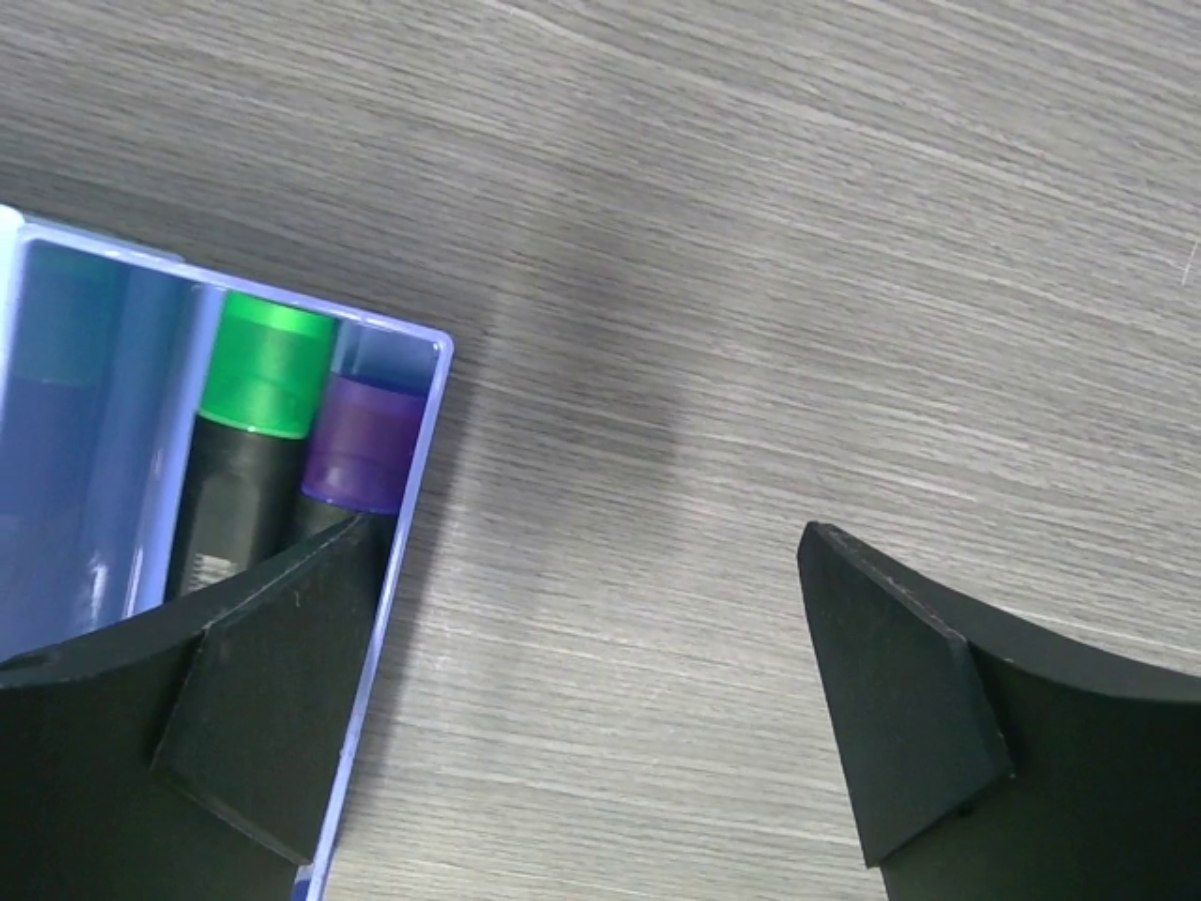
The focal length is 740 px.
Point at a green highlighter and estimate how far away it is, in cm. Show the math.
Pixel: (273, 348)
Opposite edges: (191, 443), (302, 471)
Span in pixels = √((302 - 191)² + (471 - 443)²) = 114 px
Real span ≈ 2.7 cm
Distance = focal length × real span / span in pixels = 740 × 2.7 / 114 = 17.5 cm
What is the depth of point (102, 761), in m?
0.07
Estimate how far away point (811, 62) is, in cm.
20.4
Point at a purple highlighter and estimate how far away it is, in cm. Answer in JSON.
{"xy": [368, 423], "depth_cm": 17.3}
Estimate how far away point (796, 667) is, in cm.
23.3
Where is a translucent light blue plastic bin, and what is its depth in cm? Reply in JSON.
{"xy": [136, 398], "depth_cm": 18.6}
